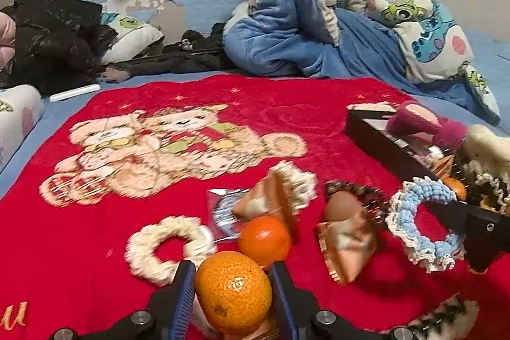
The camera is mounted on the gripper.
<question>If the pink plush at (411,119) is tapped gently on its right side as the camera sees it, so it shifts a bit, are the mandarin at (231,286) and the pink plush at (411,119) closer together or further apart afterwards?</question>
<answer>Closer together</answer>
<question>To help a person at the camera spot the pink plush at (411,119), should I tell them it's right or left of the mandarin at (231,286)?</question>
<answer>Right</answer>
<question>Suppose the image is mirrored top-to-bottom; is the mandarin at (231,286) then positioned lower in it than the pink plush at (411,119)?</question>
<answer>No</answer>
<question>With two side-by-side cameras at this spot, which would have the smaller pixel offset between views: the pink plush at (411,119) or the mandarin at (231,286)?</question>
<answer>The pink plush</answer>
